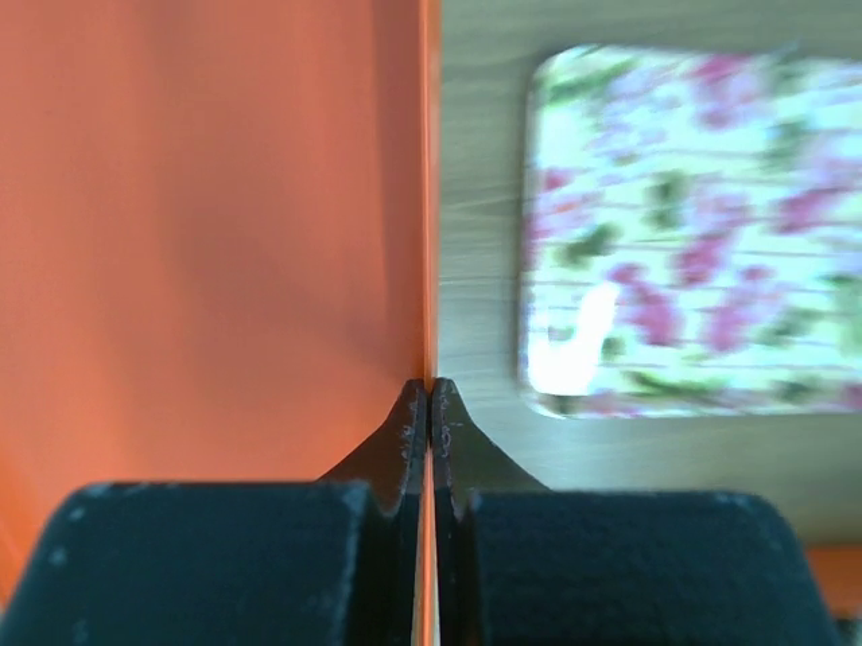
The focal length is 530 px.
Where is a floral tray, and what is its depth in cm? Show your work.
Location: (692, 272)
Edges: (690, 53), (690, 415)
Size in the image = 415 - 53 = 362 px
Physical size ≈ 22.2 cm
Distance = focal length · physical size / size in the image = 530 · 22.2 / 362 = 32.5 cm
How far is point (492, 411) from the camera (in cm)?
33.3
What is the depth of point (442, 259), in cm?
31.1
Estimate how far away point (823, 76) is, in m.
0.314
